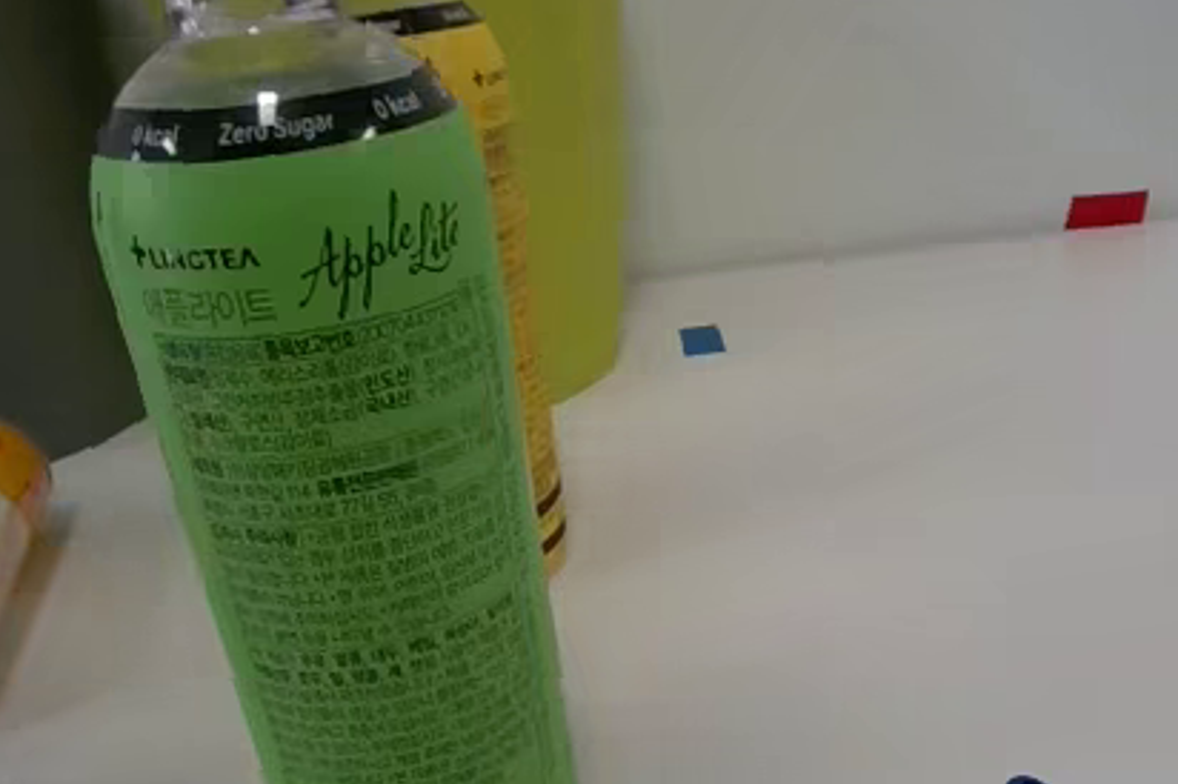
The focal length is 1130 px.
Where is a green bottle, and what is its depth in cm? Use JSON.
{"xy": [338, 413], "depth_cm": 16.8}
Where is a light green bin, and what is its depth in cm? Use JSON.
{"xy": [553, 10], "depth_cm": 41.0}
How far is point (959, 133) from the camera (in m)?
0.59
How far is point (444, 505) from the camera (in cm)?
18.3
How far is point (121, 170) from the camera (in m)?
0.16
